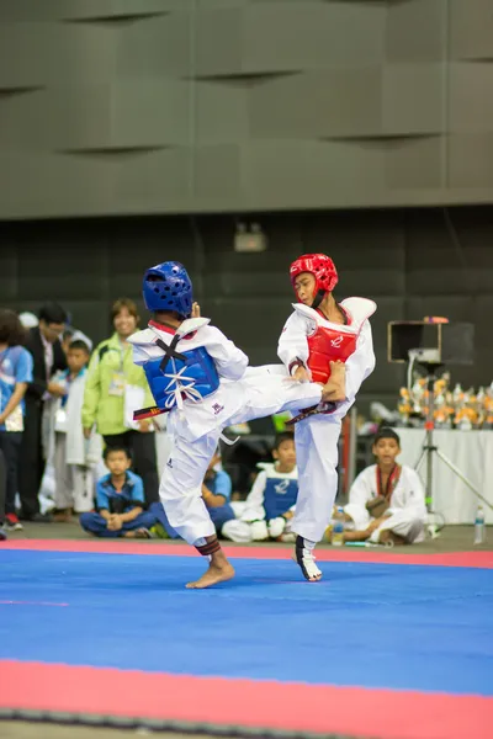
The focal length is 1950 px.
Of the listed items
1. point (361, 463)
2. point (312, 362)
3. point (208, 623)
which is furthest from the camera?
point (361, 463)

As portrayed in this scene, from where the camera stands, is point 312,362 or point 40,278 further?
point 40,278

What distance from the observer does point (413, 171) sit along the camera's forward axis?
1795 centimetres

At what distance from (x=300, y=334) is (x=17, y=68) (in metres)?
11.8

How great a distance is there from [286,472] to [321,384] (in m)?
4.08

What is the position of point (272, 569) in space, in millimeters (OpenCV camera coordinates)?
(127, 959, 9347)

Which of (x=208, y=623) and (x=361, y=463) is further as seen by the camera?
(x=361, y=463)

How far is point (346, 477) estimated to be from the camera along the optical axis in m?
15.1

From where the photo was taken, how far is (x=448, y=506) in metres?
14.4

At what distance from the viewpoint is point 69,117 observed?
19.2 metres

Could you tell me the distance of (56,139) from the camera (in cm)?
1933

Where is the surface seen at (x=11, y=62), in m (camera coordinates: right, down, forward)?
(-2.34, -3.06, 19.42)

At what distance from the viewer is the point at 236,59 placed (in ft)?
60.8

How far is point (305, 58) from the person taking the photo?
18.4 meters

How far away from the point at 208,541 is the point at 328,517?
717 millimetres

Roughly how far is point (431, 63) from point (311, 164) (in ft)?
4.85

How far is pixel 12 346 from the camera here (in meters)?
12.6

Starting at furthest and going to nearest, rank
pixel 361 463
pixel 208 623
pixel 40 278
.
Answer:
pixel 40 278, pixel 361 463, pixel 208 623

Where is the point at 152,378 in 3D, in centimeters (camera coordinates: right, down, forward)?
(-39, 4, 798)

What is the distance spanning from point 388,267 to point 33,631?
13399mm

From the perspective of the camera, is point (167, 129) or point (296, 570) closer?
point (296, 570)

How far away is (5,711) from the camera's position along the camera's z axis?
458 centimetres

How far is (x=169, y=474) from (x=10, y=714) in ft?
11.2
